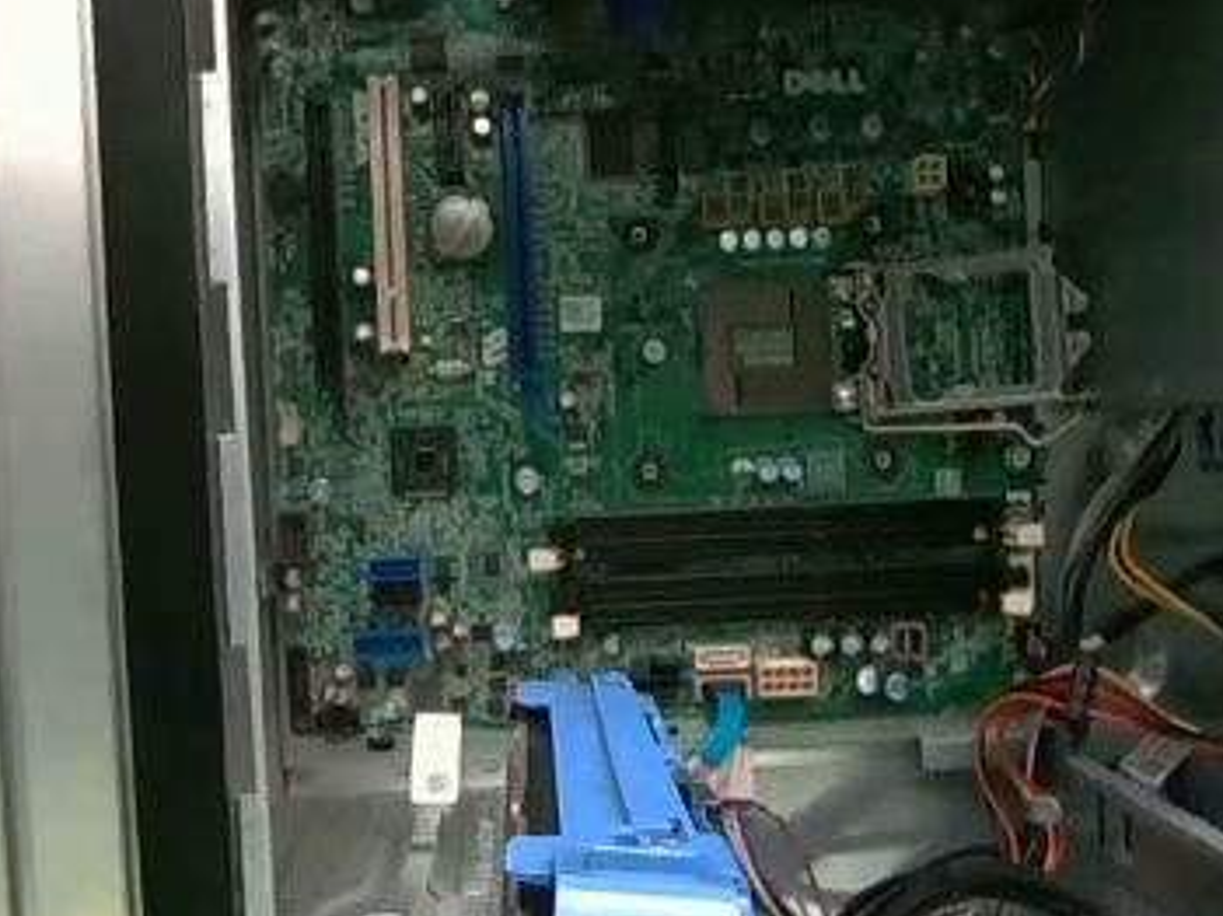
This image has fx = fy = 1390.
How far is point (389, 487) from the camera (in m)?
0.44
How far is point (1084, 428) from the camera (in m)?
0.45
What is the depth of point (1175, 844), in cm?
35.8
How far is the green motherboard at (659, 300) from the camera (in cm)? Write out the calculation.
True size ~ 20.5 cm
Edges: (653, 46), (671, 700)
Size in the image = sqrt((671 - 653)**2 + (700 - 46)**2) = 654 px
Distance = focal length * true size / size in the image = 1390 * 20.5 / 654 = 43.6 cm
